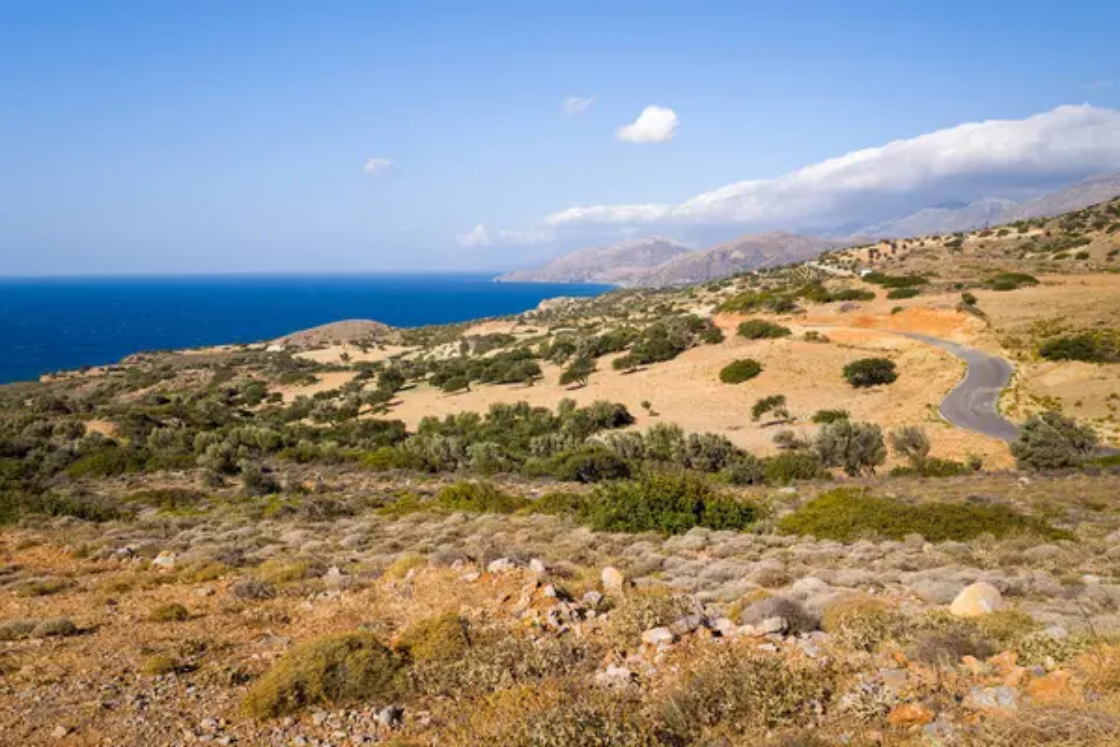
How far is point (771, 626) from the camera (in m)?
6.75
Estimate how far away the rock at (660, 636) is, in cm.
675.0
